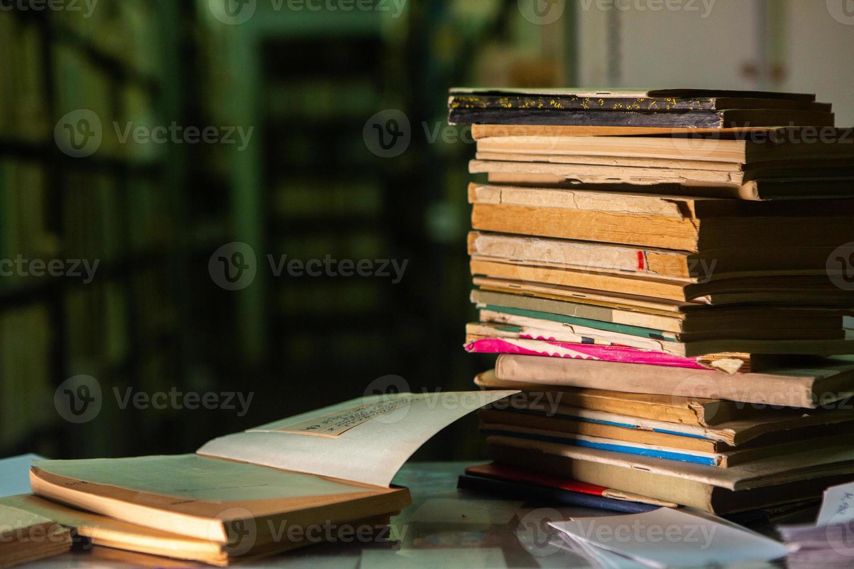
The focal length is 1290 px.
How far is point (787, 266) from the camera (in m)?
0.96
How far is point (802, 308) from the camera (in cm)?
96.2
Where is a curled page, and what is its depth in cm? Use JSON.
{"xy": [351, 434], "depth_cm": 95.6}
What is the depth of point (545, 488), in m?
0.99
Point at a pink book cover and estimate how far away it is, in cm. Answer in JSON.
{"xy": [578, 352], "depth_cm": 99.5}
